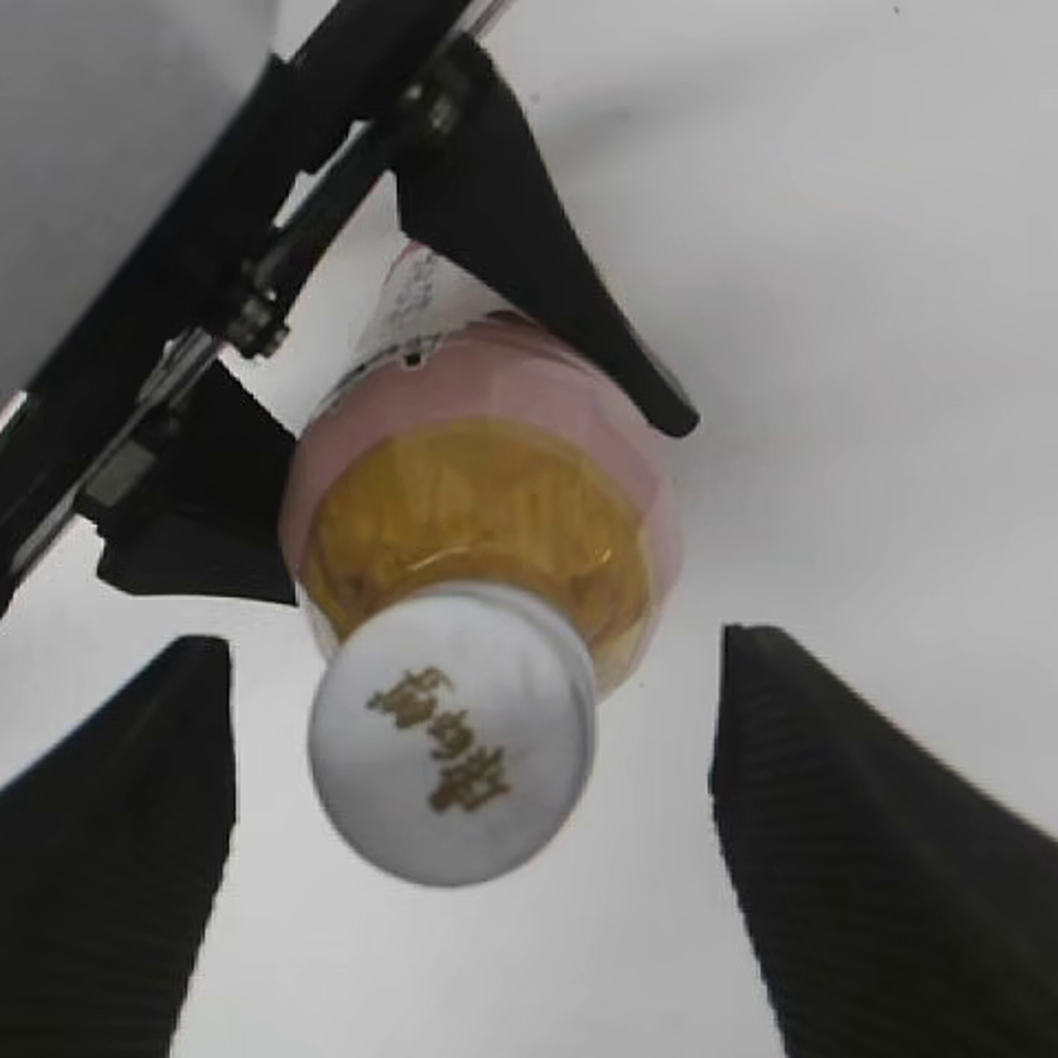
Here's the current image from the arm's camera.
If a sorter got both items wrong, which would it have put in the 'large' bin: the white round cap @ (455, 706) or the bottle @ (479, 516)? Answer: The white round cap
To fill a windowsill from end to end, which would you need a smaller number of, the bottle @ (479, 516) or the white round cap @ (455, 706)? Answer: The bottle
If a gradient fades the image to black at its top edge, which of the white round cap @ (455, 706) or the bottle @ (479, 516) would be dimmed more? Answer: The bottle
